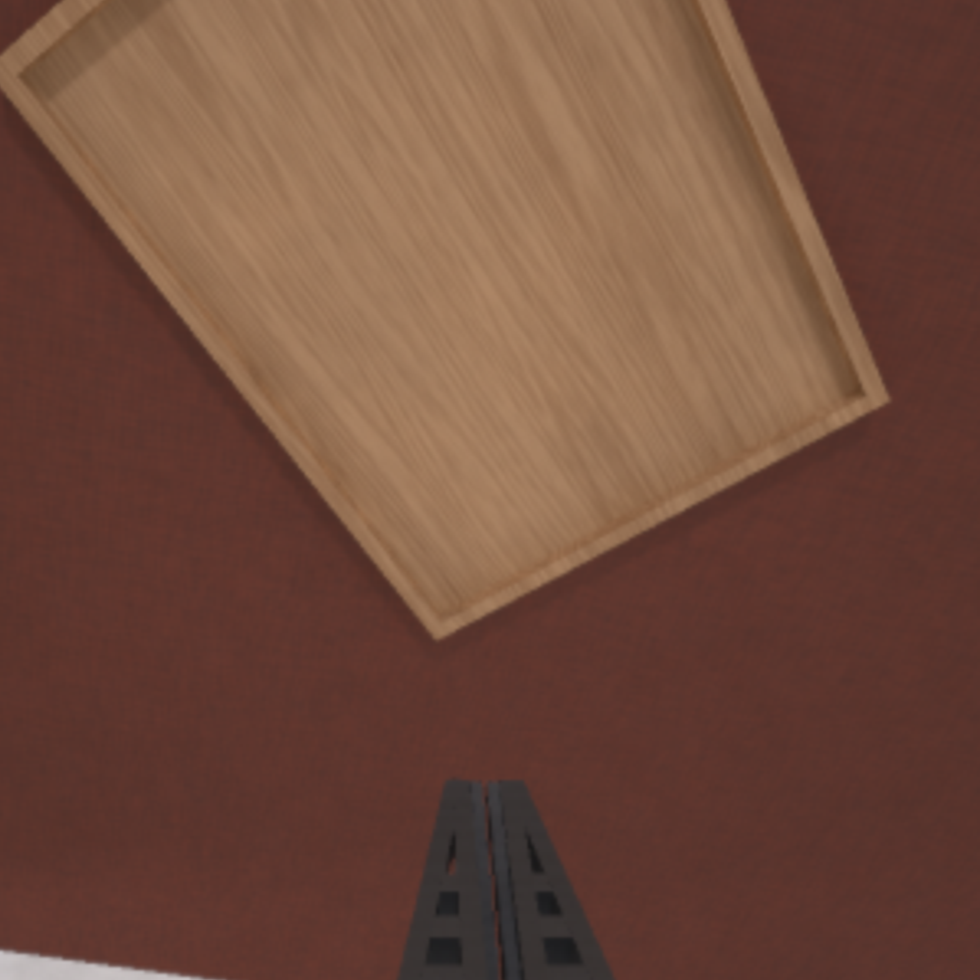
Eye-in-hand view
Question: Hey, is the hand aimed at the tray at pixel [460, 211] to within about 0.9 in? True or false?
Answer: False.

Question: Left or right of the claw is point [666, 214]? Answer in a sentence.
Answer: With respect to the fingers, point [666, 214] is located on the right.

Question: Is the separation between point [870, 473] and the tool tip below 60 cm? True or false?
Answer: True.

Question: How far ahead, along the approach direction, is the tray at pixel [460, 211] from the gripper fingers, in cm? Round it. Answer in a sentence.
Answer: For the fingertips to be even with the tray at pixel [460, 211], the arm must advance 22 cm.

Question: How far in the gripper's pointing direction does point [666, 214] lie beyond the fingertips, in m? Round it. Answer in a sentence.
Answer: For the fingertips to be even with point [666, 214], the arm must advance 0.22 m.

